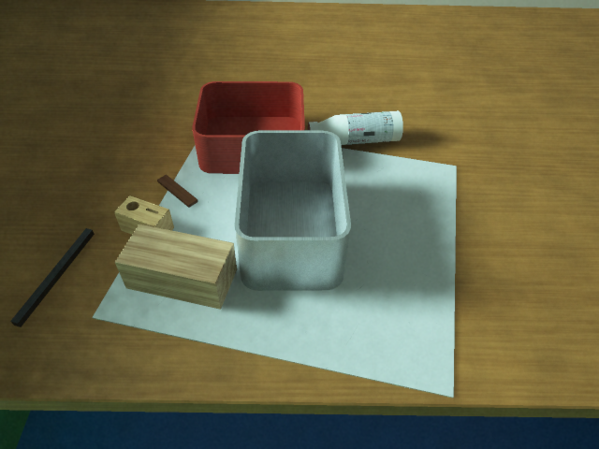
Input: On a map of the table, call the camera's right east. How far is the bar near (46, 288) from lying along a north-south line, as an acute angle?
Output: 16°
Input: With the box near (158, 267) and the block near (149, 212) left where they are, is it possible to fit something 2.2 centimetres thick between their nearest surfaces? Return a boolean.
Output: false
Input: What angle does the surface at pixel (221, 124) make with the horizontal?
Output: 0°
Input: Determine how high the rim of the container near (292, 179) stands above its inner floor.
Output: 8.7 centimetres
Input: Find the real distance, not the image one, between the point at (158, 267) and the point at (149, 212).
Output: 10.4 centimetres
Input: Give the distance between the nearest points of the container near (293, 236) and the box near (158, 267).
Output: 0.5 centimetres
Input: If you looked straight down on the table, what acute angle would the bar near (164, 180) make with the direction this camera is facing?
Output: 47°
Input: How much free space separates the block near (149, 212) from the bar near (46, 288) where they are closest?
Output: 3.4 centimetres
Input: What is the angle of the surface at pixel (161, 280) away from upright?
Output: 0°
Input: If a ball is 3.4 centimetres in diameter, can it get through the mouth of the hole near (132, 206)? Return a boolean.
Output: false
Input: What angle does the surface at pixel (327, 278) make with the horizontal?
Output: 90°
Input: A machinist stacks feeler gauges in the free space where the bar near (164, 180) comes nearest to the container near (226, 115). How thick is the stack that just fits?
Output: 4.5 centimetres
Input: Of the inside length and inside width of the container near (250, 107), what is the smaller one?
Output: 13.2 centimetres
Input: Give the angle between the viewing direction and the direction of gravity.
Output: 42°
